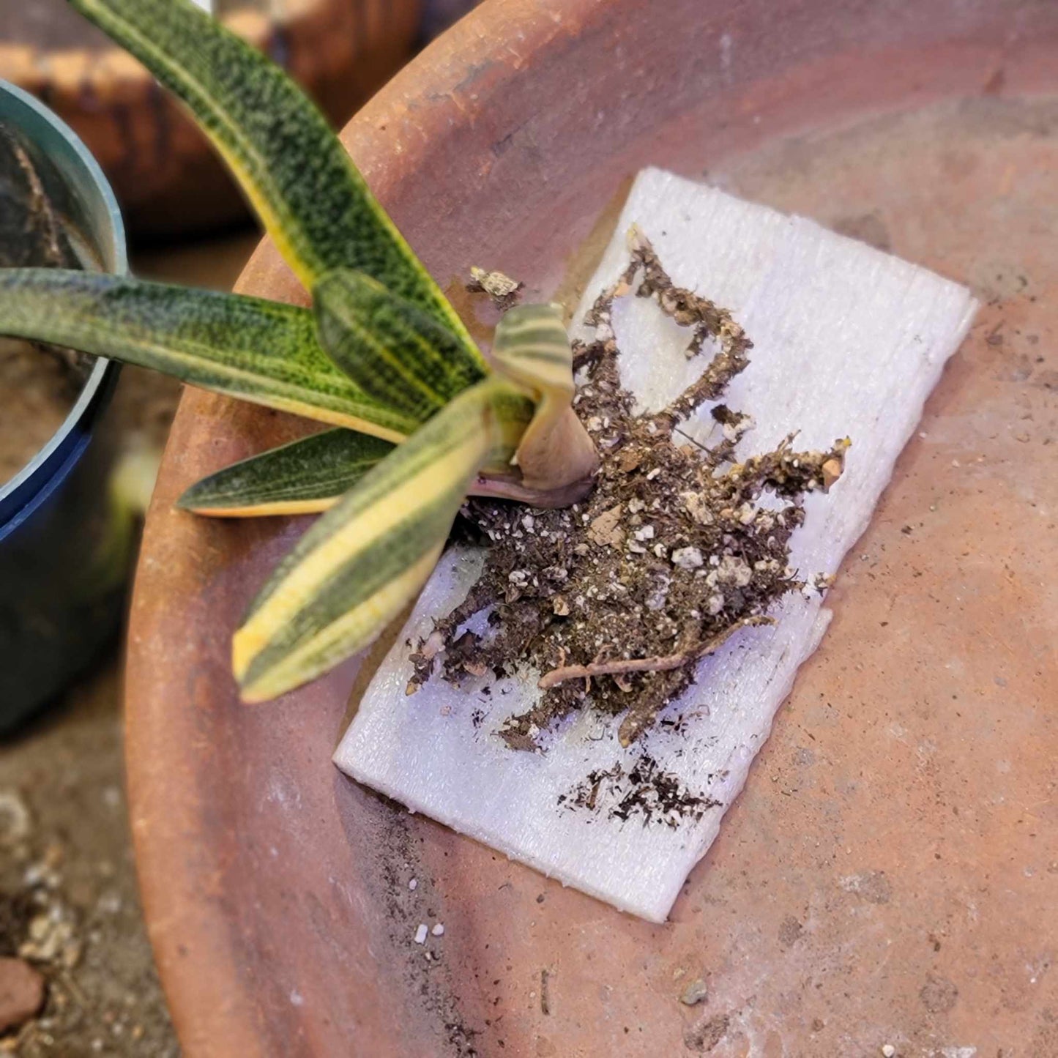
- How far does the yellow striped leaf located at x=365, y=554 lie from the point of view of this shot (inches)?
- About 9.4 in.
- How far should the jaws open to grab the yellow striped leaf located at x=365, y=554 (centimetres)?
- About 1.9 cm.
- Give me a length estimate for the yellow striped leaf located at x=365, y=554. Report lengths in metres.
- About 0.063 m.
